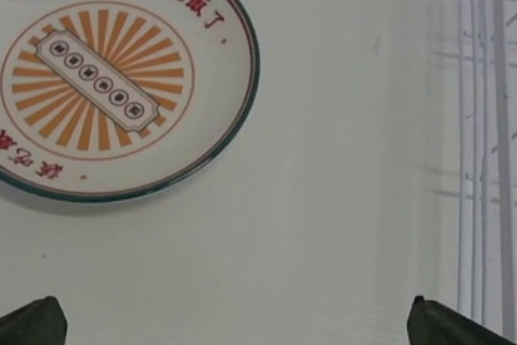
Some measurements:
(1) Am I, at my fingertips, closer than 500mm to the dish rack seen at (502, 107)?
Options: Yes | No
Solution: Yes
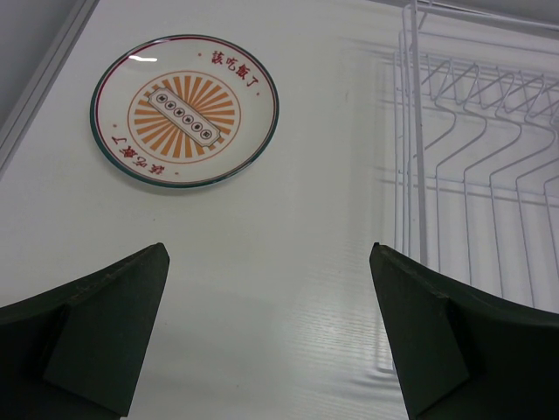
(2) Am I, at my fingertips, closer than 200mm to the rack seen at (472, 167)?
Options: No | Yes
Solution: No
